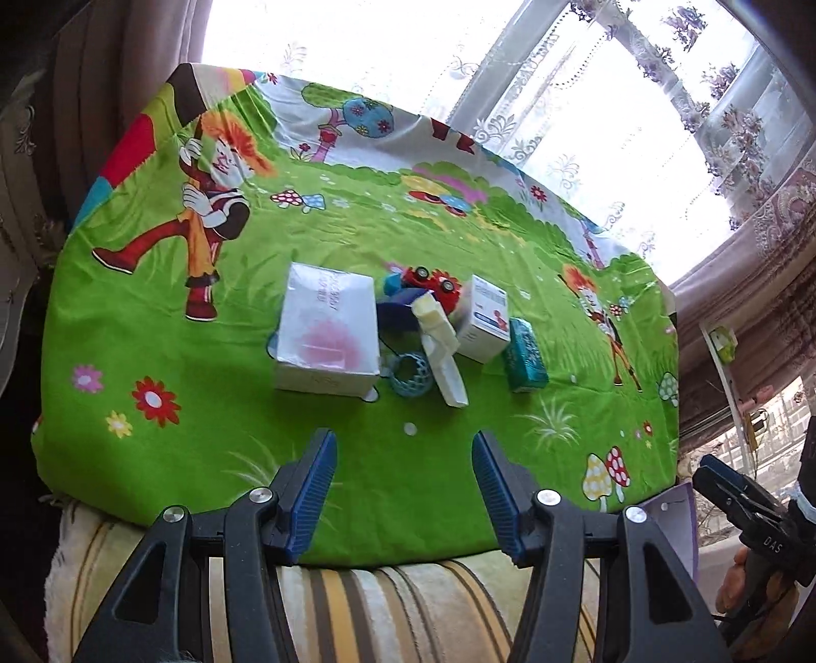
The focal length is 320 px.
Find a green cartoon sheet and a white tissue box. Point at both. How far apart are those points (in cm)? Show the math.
Green cartoon sheet: at (239, 176), depth ≈ 27.4 cm
White tissue box: at (327, 351), depth ≈ 18.9 cm
Gap in the image plane ≈ 23.6 cm
Depth gap = 27.4 − 18.9 = 8.5 cm
Straight-line distance = √(gap in the image plane² + depth gap²) = √(23.6² + 8.5²) = 25.1 cm
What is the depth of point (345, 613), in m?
0.12
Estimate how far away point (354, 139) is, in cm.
42.1
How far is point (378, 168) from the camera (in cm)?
41.7
